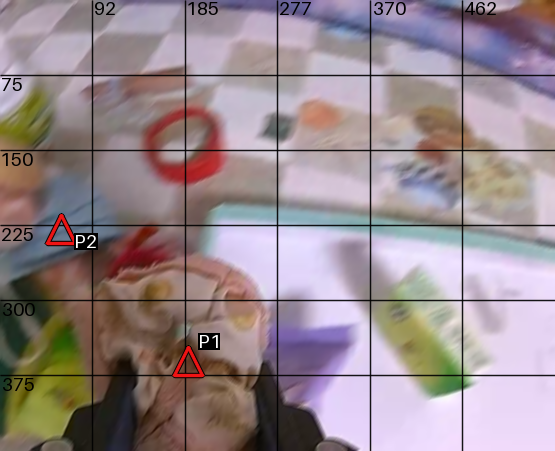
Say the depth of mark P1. 10.2 centimeters
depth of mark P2 20.9 centimeters
